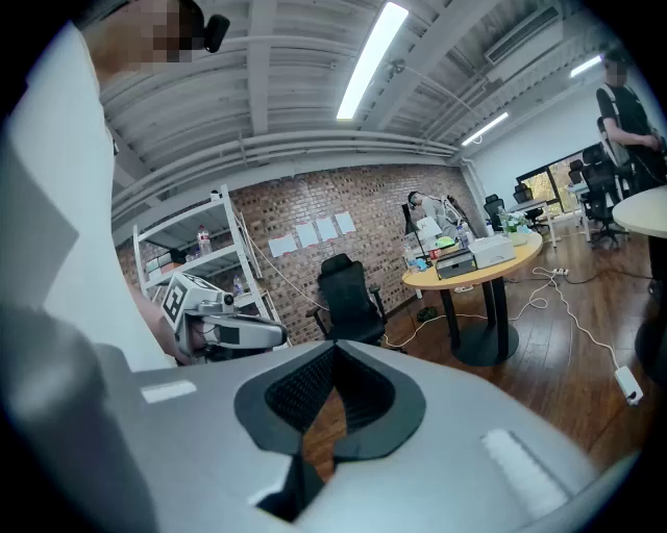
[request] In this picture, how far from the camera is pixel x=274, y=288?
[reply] 1751 mm.
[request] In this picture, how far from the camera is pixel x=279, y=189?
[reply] 1902 mm.
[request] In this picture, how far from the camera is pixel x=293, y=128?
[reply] 1760 mm.
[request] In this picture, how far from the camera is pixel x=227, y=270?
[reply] 1601 mm.
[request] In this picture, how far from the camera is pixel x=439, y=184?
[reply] 3068 mm.
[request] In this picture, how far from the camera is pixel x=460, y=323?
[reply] 1279 mm.
